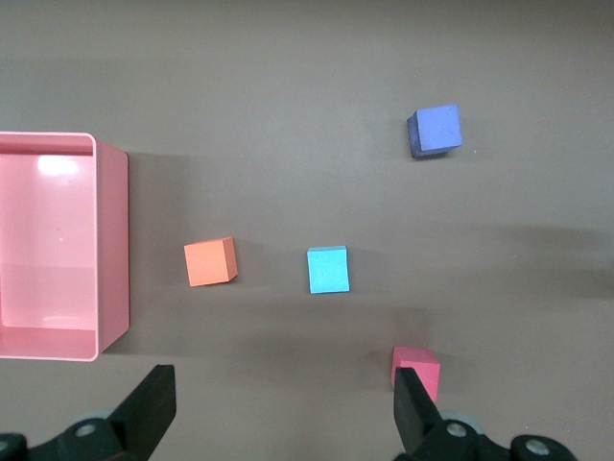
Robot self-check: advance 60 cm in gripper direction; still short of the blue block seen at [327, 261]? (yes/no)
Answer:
no
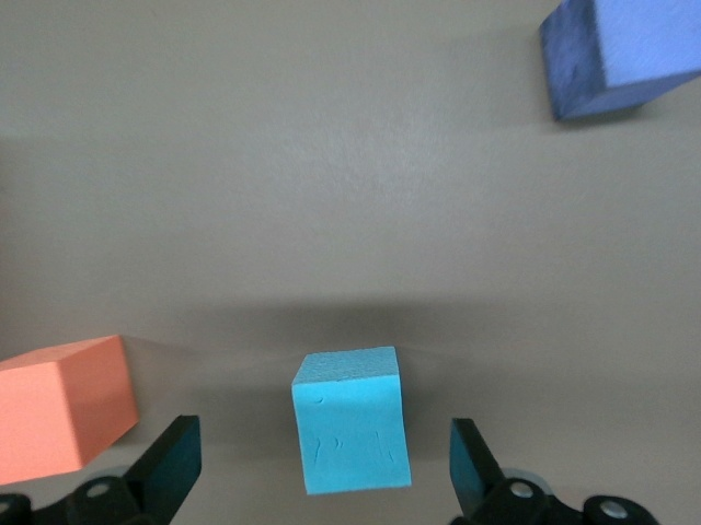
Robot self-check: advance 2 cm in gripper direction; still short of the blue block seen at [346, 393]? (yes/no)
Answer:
yes
